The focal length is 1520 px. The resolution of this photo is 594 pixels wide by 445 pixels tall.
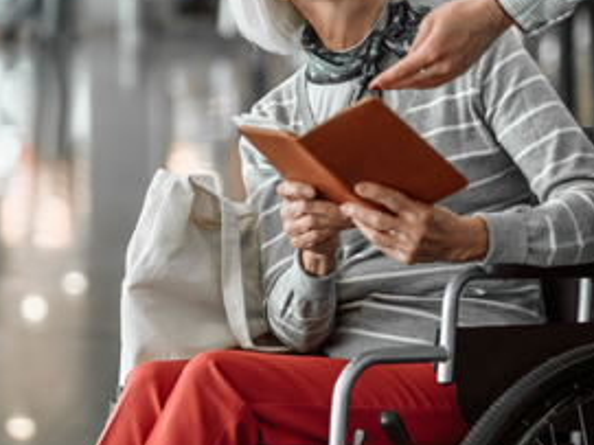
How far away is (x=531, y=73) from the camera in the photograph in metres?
1.96

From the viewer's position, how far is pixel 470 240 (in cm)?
173

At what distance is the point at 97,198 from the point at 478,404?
18.7 ft

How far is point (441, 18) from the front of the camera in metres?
1.58

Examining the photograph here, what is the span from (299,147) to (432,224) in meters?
0.21

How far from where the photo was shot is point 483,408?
1.82 m

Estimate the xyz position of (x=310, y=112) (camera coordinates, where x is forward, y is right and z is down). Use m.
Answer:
(2.12, 0.02, -0.15)

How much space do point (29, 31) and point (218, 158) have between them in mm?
13587

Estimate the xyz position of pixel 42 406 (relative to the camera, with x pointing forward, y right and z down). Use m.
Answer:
(3.84, -0.64, 0.46)

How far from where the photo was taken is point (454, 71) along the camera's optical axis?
162 cm

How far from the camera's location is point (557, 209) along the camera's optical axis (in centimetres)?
181

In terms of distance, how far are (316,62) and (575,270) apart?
18.8 inches

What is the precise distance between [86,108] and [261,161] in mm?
10001

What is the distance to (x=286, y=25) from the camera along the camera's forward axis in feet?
6.96

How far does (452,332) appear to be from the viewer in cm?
176

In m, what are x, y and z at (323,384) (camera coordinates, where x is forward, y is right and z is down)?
(1.82, 0.03, 0.19)

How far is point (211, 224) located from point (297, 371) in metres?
0.31

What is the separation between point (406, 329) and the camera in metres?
2.00
